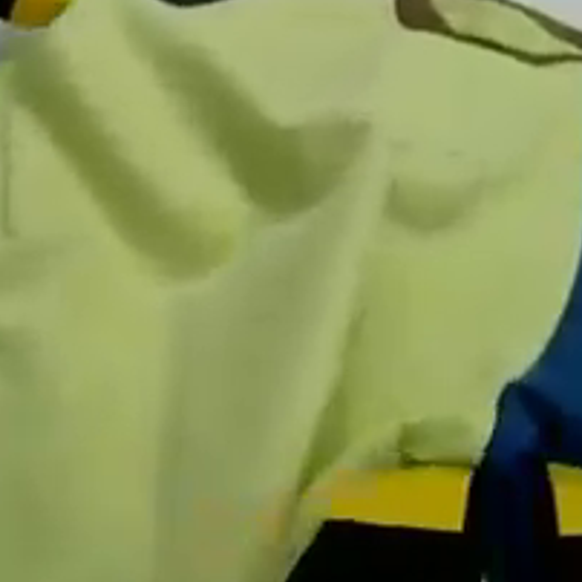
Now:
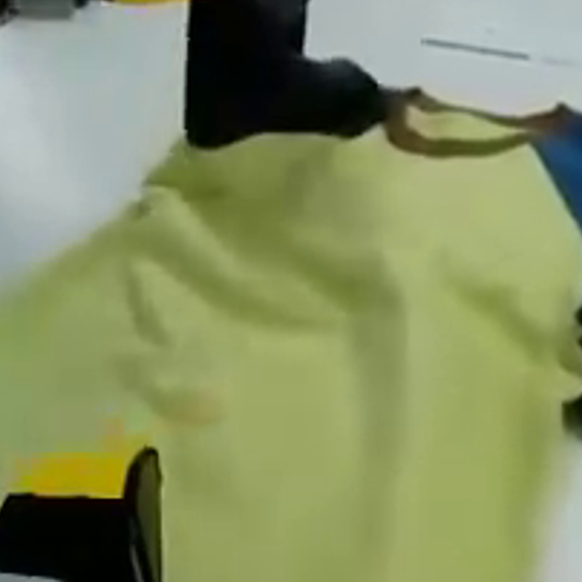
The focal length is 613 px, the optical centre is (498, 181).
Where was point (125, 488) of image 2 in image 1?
on the gripper
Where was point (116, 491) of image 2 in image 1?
on the gripper
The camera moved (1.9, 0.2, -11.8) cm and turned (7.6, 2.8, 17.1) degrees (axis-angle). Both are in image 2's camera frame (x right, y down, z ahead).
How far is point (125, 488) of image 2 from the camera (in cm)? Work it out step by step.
In image 1: it moves with the camera, so can't triangulate
Estimated depth: about 7.9 cm
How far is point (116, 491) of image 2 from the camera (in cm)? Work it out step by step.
In image 1: it moves with the camera, so can't triangulate
Estimated depth: about 7.7 cm
